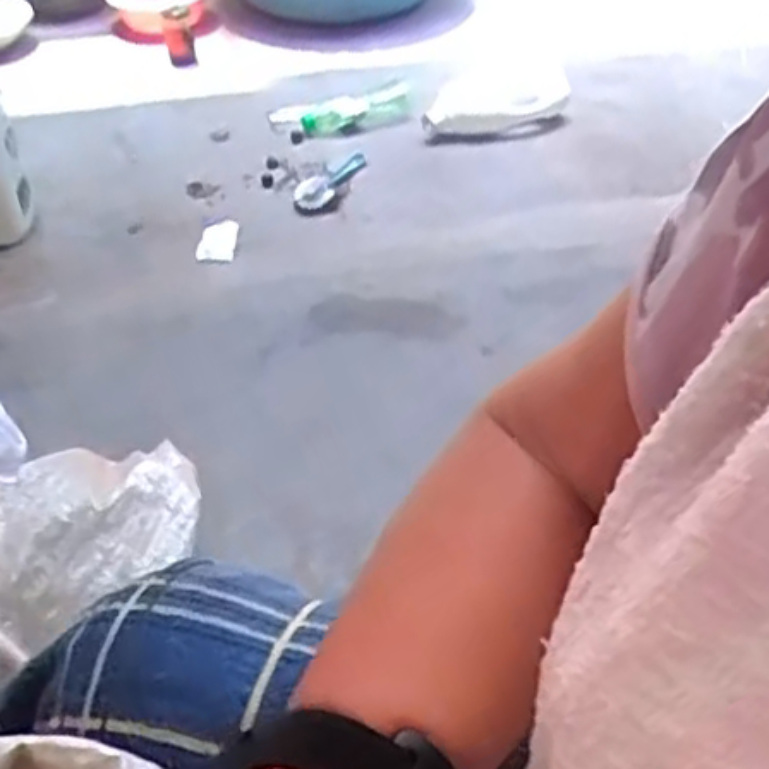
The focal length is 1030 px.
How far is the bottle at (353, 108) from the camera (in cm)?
150.1
